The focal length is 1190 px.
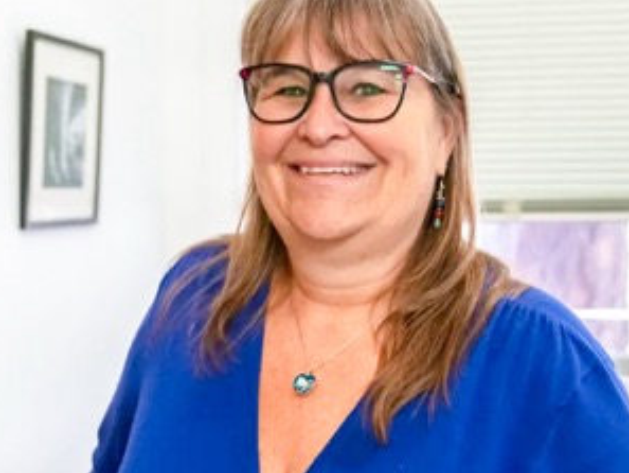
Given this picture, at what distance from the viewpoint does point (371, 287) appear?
1308 millimetres

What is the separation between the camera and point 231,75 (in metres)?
2.93

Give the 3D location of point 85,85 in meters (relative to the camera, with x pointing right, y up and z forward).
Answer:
(-0.41, 0.27, 2.09)

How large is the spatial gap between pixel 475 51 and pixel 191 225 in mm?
778

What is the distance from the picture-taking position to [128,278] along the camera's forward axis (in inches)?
94.6

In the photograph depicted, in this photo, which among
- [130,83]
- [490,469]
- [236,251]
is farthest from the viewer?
[130,83]

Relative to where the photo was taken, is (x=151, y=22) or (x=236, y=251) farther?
(x=151, y=22)

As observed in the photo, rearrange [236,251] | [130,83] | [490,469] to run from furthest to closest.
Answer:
[130,83] → [236,251] → [490,469]

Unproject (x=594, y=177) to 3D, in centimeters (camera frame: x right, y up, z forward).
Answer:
(64, 14, 279)

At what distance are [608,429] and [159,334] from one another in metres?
0.52

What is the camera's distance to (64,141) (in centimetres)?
199

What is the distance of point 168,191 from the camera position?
264cm

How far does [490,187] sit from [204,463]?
1.72m

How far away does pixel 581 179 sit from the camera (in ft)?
9.17

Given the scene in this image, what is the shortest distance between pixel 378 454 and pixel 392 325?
6.0 inches

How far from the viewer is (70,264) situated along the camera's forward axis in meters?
2.10

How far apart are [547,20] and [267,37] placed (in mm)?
1628

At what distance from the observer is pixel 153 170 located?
8.39ft

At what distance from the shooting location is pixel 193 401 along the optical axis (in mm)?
1280

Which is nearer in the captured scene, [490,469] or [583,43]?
[490,469]

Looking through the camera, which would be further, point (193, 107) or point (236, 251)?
point (193, 107)

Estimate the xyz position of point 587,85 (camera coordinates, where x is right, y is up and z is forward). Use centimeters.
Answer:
(62, 34, 277)

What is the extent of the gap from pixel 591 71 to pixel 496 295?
5.35ft
